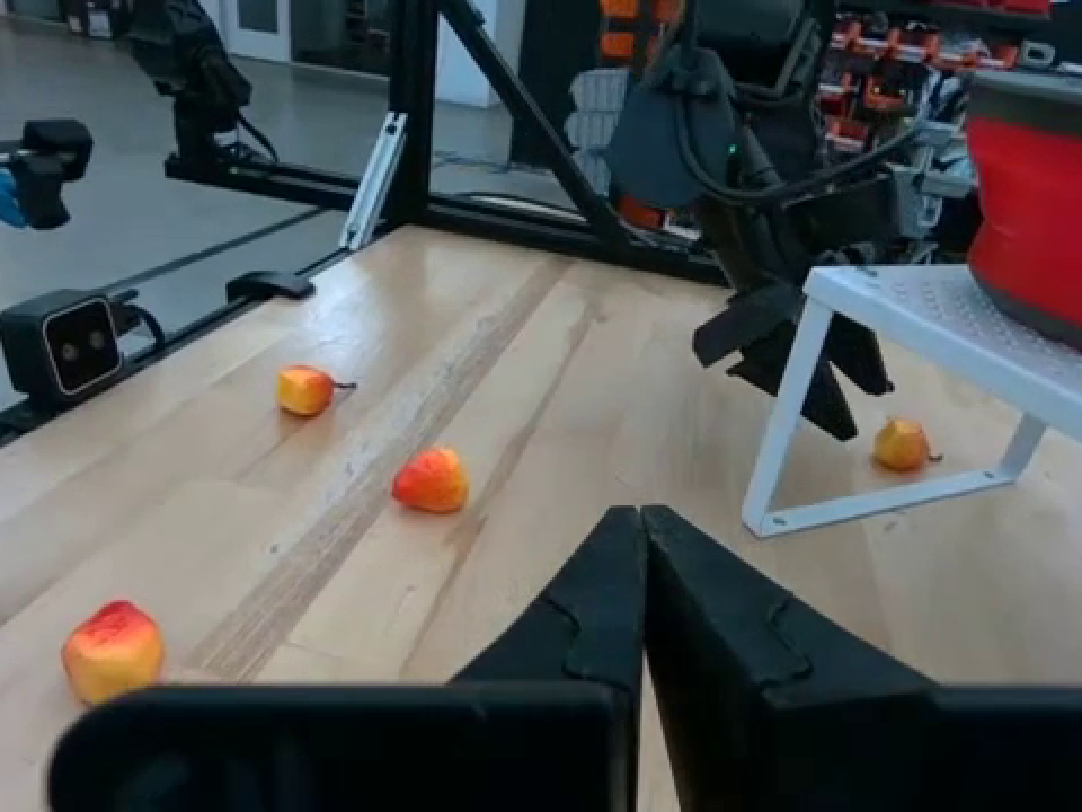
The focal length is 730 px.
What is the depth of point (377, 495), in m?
0.354
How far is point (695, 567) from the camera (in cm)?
8.2
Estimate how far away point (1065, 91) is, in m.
0.207
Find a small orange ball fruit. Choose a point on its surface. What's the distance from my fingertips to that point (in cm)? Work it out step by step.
Where the fingertips would meet: pixel (635, 537), depth ~ 10.9 cm
Small orange ball fruit: pixel (429, 488), depth ~ 34.1 cm
Ahead = object depth - fingertip depth = 34.1 - 10.9 = 23.2 cm
Right of the fingertips ~ -7.4 cm
Down from the fingertips ~ 1.7 cm
Distance = sqrt(ahead**2 + right**2 + down**2) = sqrt(23.2**2 + (-7.4)**2 + 1.7**2) = 24.4 cm
